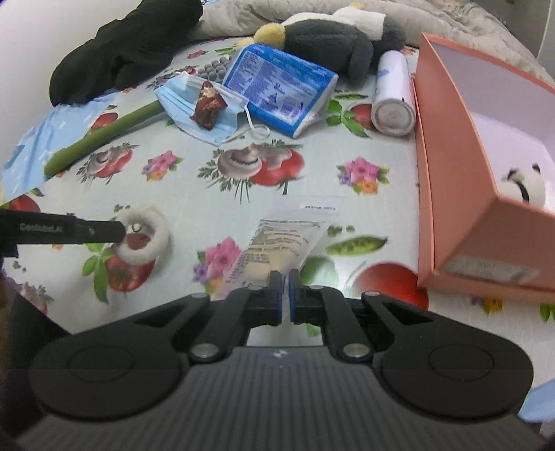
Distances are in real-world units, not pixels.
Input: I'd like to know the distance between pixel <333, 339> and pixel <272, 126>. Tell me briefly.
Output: 12.2 in or so.
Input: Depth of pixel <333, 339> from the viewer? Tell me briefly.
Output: The depth is 2.4 in.
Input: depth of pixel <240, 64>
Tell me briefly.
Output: The depth is 12.3 in.
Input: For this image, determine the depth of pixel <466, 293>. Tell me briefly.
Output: Somewhere near 6.9 in.
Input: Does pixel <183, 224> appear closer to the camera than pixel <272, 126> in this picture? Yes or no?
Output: yes
